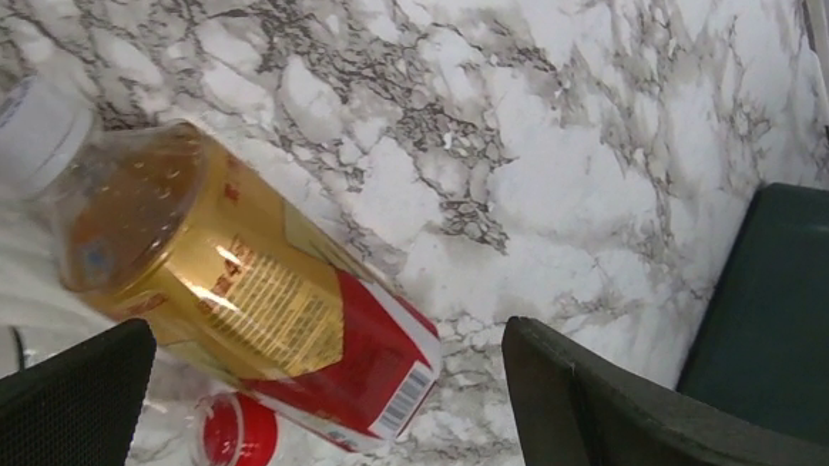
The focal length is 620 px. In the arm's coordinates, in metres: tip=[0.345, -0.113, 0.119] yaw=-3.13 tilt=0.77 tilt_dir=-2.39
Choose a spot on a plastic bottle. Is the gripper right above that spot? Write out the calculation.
Plastic bottle: at (193, 252)
Going straight down, the gripper lands at: (239, 267)
Error right in the picture ≈ -0.013 m
Error up in the picture ≈ 0.007 m
Picture right, in the arm's axes = (cos(yaw), sin(yaw)) = (cos(-3.13), sin(-3.13)) = (-1.000, -0.012)
Picture up, in the arm's axes = (-sin(yaw), cos(yaw)) = (0.012, -1.000)
Move = error right × picture right + error up × picture up = -0.013 × (-1.000, -0.012) + 0.007 × (0.012, -1.000) = (0.013, -0.007) m
Goal = tip + move = (0.345, -0.113) + (0.013, -0.007) = (0.358, -0.120) m
Distance to move = √(0.013² + (-0.007)²) = 0.015 m
Lined up (within 0.02 m)? 0.015 < 0.02, so yes
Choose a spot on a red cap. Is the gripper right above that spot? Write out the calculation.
Red cap: at (238, 426)
Going straight down, the gripper lands at: (239, 267)
Error right in the picture ≈ 0.006 m
Error up in the picture ≈ -0.075 m
Picture right, in the arm's axes = (cos(yaw), sin(yaw)) = (cos(-3.13), sin(-3.13)) = (-1.000, -0.012)
Picture up, in the arm's axes = (-sin(yaw), cos(yaw)) = (0.012, -1.000)
Move = error right × picture right + error up × picture up = 0.006 × (-1.000, -0.012) + (-0.075) × (0.012, -1.000) = (-0.007, 0.075) m
Goal = tip + move = (0.345, -0.113) + (-0.007, 0.075) = (0.338, -0.038) m
Distance to move = √((-0.007)² + 0.075²) = 0.075 m
Lined up (within 0.02 m)? 0.075 ≥ 0.02, so no
